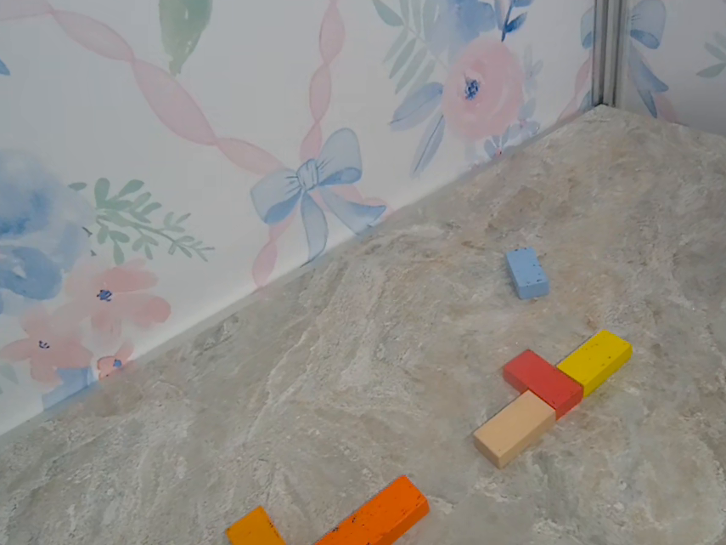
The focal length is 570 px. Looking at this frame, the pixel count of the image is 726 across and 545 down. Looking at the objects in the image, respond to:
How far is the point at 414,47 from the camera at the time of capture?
2.244 ft

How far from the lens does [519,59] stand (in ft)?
2.541

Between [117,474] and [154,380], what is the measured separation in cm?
10.3

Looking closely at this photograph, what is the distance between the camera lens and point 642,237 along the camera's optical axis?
22.60 inches

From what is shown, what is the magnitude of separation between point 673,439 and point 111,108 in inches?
20.82

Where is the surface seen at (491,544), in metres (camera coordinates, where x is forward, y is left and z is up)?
(0.355, -0.085, -0.168)

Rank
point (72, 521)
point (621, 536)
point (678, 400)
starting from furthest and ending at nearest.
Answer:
point (72, 521) > point (678, 400) > point (621, 536)

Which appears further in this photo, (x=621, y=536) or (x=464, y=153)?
(x=464, y=153)

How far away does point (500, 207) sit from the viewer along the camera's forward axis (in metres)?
0.674

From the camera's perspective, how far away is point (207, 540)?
0.411m

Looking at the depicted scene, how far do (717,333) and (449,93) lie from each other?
1.398 feet

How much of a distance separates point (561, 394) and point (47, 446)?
0.440 metres

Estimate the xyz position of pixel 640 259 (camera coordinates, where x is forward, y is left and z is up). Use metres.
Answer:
(0.545, -0.281, 0.011)

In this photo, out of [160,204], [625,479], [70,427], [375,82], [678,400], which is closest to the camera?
[625,479]

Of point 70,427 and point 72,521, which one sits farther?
point 70,427

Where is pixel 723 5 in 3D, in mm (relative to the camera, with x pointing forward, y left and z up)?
(692, -456, 313)

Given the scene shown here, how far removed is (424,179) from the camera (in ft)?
2.475

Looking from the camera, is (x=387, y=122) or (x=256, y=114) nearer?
(x=256, y=114)

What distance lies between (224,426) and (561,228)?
0.395 meters

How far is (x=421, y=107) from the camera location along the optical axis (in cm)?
71.4

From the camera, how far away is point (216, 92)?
0.585 metres

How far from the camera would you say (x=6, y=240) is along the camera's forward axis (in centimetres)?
53.4

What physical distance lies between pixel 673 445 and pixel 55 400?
0.564 metres
